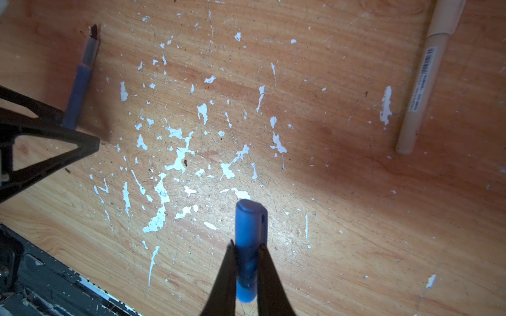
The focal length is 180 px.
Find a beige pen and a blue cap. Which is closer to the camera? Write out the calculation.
Beige pen: pixel (421, 82), depth ≈ 12.9 cm
Blue cap: pixel (250, 218), depth ≈ 8.0 cm
Compare the depths: 8.0 < 12.9
Closer: blue cap
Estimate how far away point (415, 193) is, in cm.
14.3
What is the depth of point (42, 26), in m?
0.211
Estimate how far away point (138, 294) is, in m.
0.211
